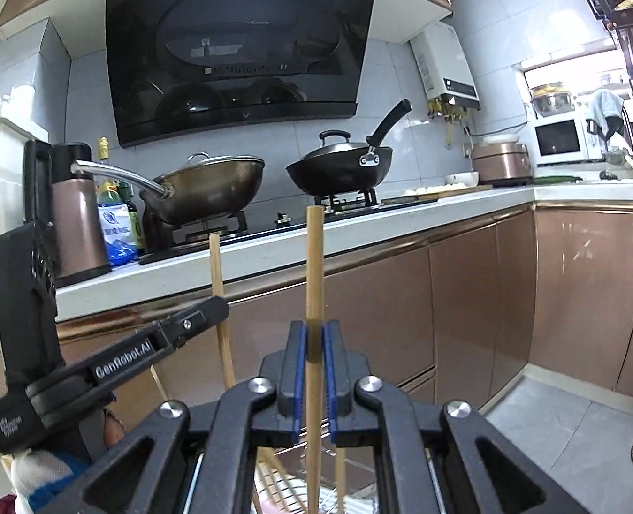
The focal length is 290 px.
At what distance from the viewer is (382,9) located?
0.835m

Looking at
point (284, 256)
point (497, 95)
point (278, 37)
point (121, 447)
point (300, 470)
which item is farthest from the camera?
point (497, 95)

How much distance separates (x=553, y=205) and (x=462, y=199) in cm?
45.6

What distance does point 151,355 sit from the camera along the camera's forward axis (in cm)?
11.0

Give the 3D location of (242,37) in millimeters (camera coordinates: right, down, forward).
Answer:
(-215, -642, 644)

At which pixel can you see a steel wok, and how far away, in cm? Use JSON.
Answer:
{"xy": [211, 187], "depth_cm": 56.1}

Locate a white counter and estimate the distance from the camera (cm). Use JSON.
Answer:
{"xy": [460, 206], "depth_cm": 59.3}

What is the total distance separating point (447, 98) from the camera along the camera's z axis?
114.5 cm

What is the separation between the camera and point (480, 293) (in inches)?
26.49

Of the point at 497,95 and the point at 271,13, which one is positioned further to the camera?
the point at 497,95

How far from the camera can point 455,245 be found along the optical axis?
609mm

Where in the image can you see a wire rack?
(354, 512)

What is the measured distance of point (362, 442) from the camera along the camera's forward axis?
0.222ft

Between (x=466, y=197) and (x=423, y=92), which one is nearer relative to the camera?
(x=466, y=197)

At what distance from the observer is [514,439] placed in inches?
25.85

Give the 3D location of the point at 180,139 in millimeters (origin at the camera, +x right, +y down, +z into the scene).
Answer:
(-462, -398, 847)

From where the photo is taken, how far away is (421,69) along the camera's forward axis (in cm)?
117.2

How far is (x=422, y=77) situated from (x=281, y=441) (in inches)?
62.23

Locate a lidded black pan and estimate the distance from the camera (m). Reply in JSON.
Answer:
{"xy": [342, 169], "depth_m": 0.702}

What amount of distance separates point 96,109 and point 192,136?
40.5 centimetres

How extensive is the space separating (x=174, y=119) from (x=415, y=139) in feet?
3.442

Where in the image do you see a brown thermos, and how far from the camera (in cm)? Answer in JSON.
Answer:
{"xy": [77, 213], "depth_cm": 36.6}

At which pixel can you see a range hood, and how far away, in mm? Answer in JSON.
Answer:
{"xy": [239, 44], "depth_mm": 661}
